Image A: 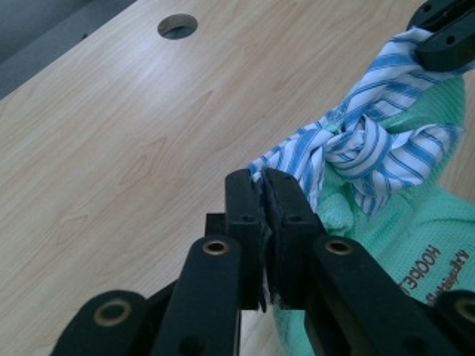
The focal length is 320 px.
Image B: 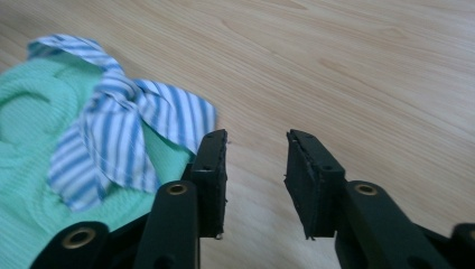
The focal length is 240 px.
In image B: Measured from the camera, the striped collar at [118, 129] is 138 millimetres away.
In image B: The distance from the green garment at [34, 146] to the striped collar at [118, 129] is 62 millimetres.
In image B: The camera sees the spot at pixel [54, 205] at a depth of 132 millimetres.
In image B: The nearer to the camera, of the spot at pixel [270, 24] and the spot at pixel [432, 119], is the spot at pixel [432, 119].
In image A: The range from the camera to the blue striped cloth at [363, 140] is 111 millimetres.
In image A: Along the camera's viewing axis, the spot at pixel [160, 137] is 302 millimetres out.
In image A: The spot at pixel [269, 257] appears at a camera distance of 87 millimetres.
